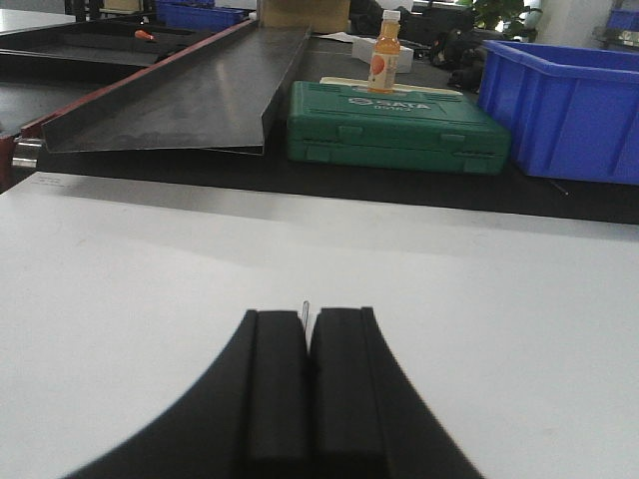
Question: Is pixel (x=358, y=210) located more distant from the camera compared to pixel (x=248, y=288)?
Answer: yes

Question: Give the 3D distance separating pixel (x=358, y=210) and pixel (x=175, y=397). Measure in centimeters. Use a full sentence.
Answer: distance from pixel (x=358, y=210) to pixel (x=175, y=397) is roughly 40.6 cm

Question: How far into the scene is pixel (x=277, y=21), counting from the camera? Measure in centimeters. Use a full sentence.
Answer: The camera is separated from pixel (x=277, y=21) by 256.6 cm.

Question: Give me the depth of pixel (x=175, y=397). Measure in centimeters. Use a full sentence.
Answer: From where the picture was taken, pixel (x=175, y=397) is about 37.9 cm away.

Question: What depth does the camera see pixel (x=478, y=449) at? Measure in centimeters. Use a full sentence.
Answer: In this image, the depth of pixel (x=478, y=449) is roughly 35.5 cm.

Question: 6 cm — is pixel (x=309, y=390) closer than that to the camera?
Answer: no

